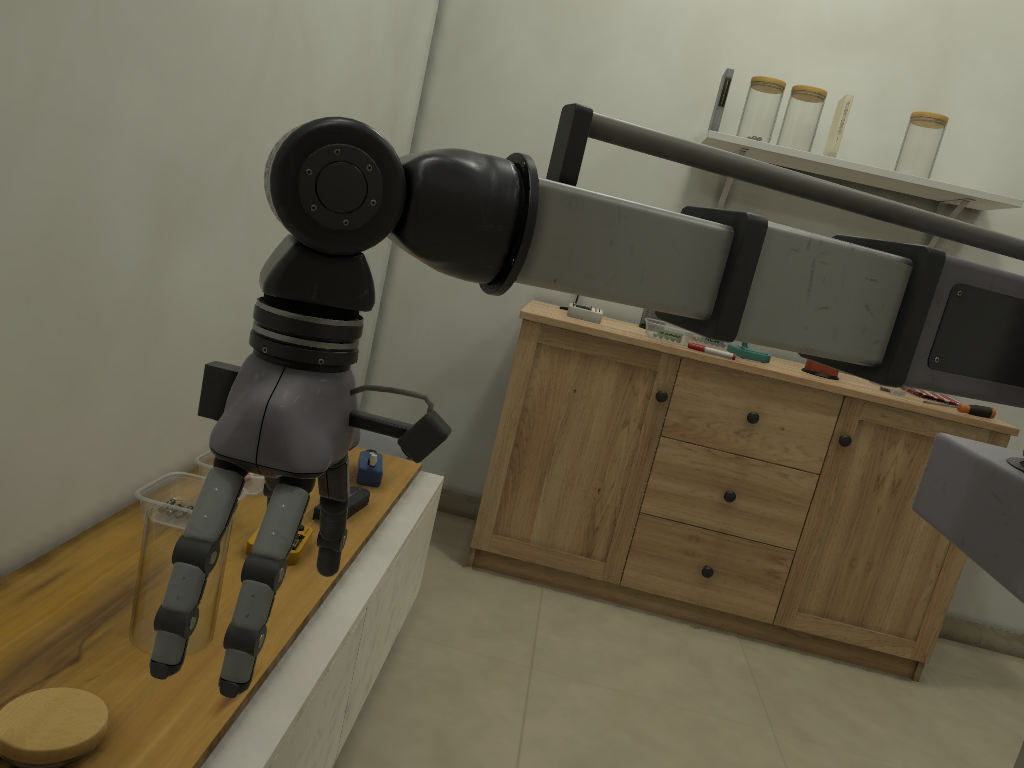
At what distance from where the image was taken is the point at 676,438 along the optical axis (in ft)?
7.554

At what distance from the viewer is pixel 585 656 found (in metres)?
2.089

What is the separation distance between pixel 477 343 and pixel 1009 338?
2220 millimetres

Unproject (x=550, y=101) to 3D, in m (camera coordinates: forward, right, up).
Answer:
(2.576, 0.123, 0.901)

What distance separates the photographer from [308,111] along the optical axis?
1.714 metres

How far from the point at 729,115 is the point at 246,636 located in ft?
8.119

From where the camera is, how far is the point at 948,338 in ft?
1.804

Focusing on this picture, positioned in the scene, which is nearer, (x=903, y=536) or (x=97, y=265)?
(x=97, y=265)

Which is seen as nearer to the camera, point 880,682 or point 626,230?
point 626,230

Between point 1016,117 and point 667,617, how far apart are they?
1.849 m

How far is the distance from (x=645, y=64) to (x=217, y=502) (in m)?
2.428

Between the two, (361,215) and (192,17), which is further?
(192,17)

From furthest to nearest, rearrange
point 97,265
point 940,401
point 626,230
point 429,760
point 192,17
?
point 940,401 > point 429,760 > point 192,17 > point 97,265 > point 626,230

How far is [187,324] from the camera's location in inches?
55.31

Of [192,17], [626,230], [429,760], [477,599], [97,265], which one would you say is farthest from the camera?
[477,599]

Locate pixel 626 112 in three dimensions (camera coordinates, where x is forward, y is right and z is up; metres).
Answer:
(2.559, 0.363, 0.861)

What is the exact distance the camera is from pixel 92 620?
1.016 meters

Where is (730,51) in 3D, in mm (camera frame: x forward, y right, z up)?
(2498, 676, 1029)

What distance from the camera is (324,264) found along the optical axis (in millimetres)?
417

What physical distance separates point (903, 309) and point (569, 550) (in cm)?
194.4

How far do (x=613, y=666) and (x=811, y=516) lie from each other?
2.382 ft

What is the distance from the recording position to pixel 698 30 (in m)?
2.496

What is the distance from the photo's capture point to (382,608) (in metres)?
1.439
